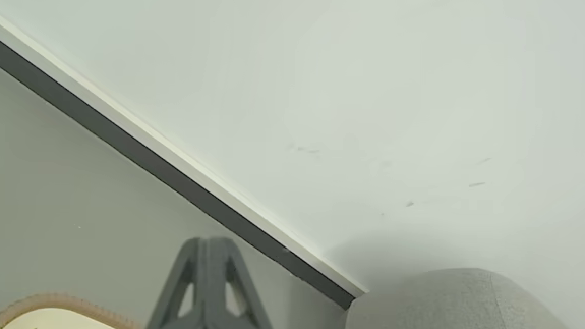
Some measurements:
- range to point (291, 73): 66.3 cm
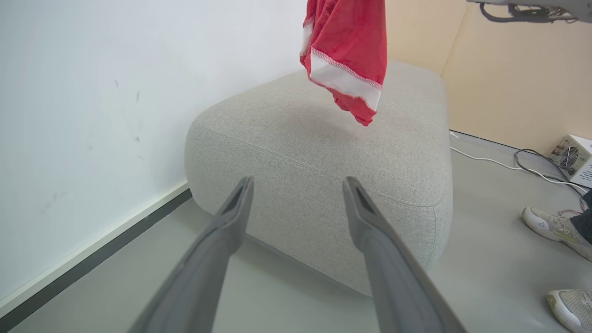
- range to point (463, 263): 62.0 cm
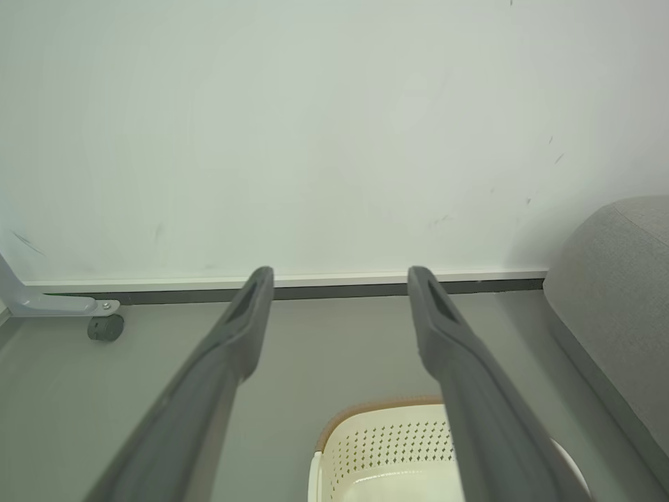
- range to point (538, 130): 61.5 cm
